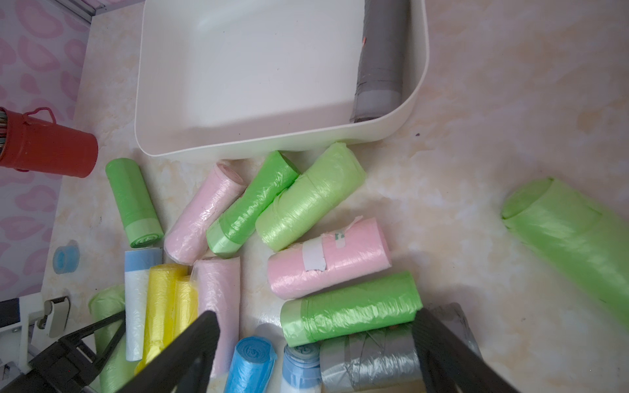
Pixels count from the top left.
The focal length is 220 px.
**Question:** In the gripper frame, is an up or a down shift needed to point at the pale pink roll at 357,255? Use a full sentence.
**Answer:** To aim directly at the pale pink roll at 357,255, the end effector must shift, in its own frame, down.

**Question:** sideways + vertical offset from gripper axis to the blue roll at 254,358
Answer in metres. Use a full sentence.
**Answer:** The in-plane displacement from the gripper axis to the blue roll at 254,358 amounts to 0.068 metres left and 0.186 metres down.

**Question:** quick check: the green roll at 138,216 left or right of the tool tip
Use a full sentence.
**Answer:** To reach the green roll at 138,216, the hand has to go left.

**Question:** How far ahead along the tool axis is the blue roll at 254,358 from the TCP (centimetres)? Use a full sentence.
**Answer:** The fingertips would draw even with the blue roll at 254,358 after a forward move of 9.0 centimetres.

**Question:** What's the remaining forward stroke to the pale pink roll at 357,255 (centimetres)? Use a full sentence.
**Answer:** Along the gripper's pointing direction, the pale pink roll at 357,255 lies ahead of the fingertips by 10.6 centimetres.

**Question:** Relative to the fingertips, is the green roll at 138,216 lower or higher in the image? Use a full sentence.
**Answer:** The green roll at 138,216 is higher in the image.

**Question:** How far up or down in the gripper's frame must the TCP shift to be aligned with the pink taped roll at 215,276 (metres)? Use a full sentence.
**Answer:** The up/down offset of the pink taped roll at 215,276 from the tool axis, in the end effector's frame, is 0.116 metres down.

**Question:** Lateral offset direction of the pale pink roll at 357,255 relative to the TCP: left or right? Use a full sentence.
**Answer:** To grasp the pale pink roll at 357,255, the jaws have to slide right.

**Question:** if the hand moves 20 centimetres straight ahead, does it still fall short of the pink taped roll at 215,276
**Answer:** no

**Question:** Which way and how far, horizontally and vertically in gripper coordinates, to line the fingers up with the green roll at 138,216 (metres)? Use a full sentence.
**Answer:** The sideways and vertical offset from the gripper's axis to the green roll at 138,216 is 0.273 metres left and 0.091 metres down.

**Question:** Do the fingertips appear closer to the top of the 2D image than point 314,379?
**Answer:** Yes.

